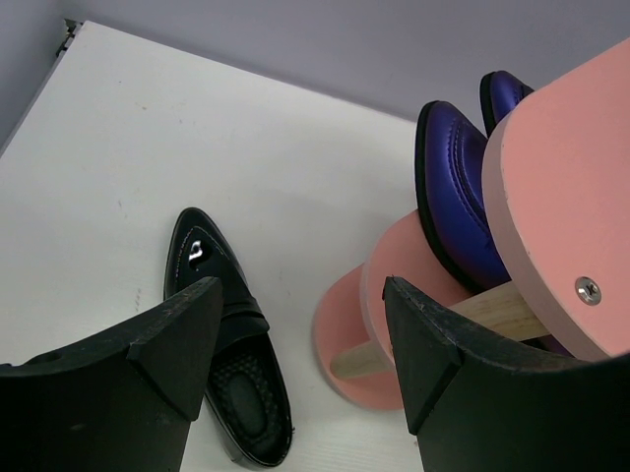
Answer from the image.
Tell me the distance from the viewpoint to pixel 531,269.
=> It's 16.5 cm away.
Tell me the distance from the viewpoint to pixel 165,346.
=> It's 9.4 cm away.
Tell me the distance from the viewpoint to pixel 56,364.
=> It's 6.7 cm away.
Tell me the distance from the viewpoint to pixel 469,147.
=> It's 34.1 cm away.
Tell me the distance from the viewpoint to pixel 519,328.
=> It's 18.8 cm away.
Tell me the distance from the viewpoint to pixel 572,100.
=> It's 22.2 cm away.
